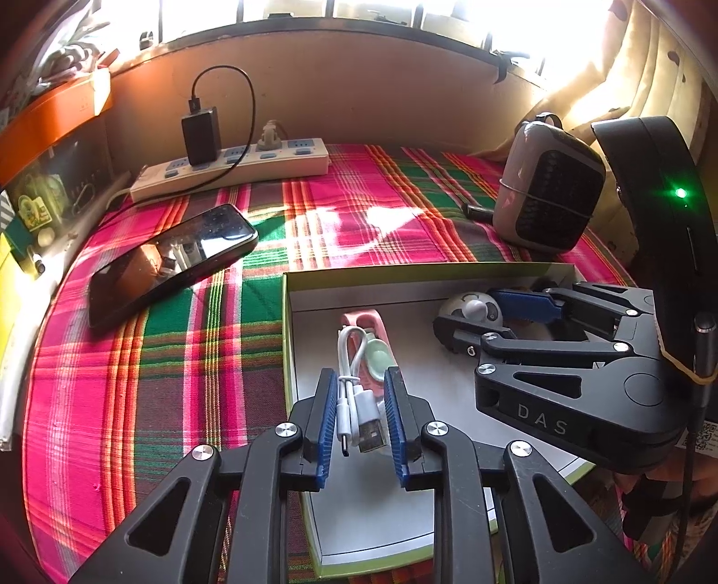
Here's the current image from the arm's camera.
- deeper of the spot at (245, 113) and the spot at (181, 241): The spot at (245, 113)
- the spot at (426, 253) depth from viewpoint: 22.5 cm
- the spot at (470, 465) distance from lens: 6.0 cm
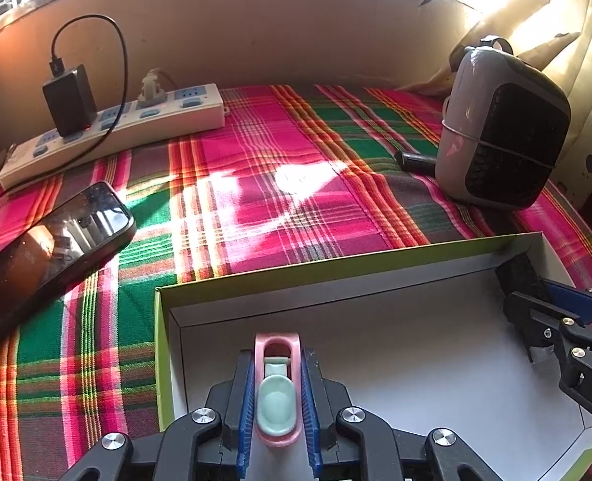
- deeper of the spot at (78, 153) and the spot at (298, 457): The spot at (78, 153)
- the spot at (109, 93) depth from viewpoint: 32.0 cm
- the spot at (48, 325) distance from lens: 12.2 cm
